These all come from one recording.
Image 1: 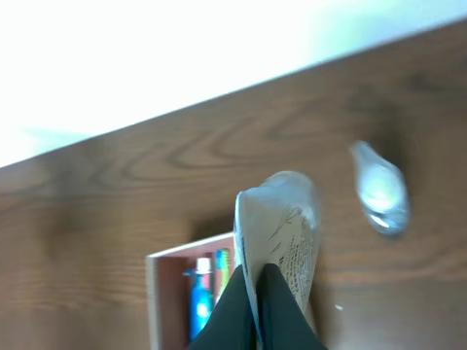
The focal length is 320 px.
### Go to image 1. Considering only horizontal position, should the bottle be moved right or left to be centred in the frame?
left

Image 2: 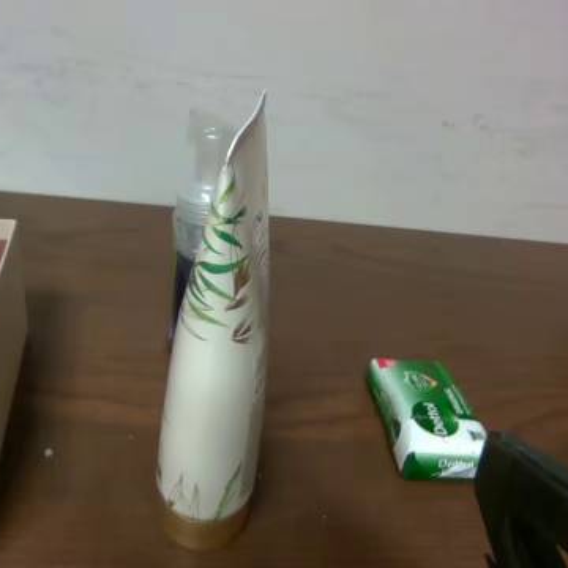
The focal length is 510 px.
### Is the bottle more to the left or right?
left

